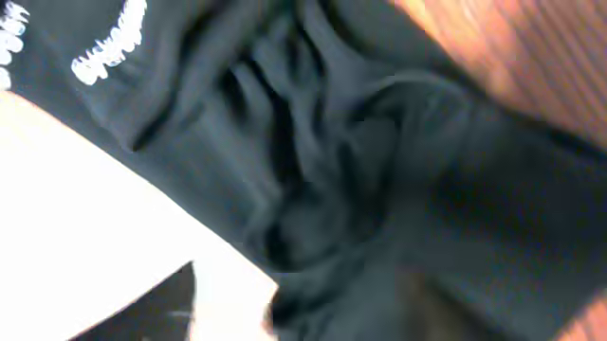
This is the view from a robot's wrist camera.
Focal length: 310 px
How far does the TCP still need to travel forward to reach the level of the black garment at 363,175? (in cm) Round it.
7 cm ahead.
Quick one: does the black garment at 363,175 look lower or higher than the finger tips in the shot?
The black garment at 363,175 is higher in the shot.
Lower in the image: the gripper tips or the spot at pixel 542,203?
The gripper tips are lower in the image.
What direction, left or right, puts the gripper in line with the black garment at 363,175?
I'm going with right.
